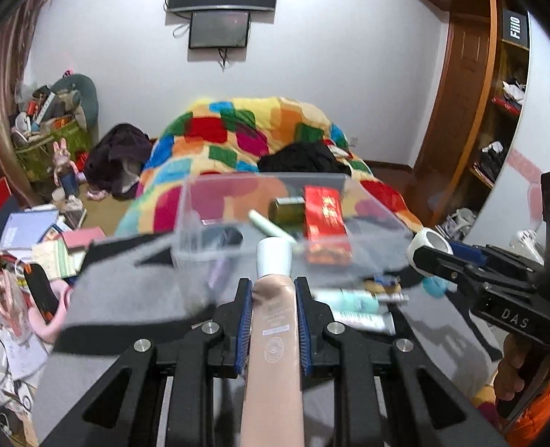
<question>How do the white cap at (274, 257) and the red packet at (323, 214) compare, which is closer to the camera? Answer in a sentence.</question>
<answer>Between the white cap at (274, 257) and the red packet at (323, 214), the one that comes first in depth is the white cap.</answer>
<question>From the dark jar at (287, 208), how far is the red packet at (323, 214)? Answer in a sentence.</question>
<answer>A string stretched from the dark jar at (287, 208) to the red packet at (323, 214) would measure 5.3 centimetres.</answer>
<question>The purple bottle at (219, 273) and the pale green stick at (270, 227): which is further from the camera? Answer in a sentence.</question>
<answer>As for the purple bottle at (219, 273) and the pale green stick at (270, 227), the farther away is the pale green stick.</answer>
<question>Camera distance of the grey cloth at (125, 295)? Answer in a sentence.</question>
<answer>The z-distance from the camera to the grey cloth at (125, 295) is 20.1 centimetres.</answer>
